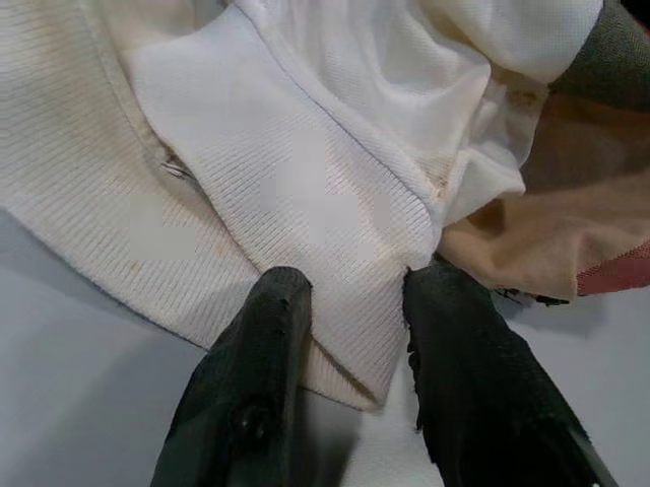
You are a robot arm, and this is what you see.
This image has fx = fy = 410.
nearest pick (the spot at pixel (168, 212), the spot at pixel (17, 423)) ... spot at pixel (17, 423)
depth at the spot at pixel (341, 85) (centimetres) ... 11.9
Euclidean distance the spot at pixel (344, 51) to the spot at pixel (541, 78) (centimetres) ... 5.8
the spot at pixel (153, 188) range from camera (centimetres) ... 11.6
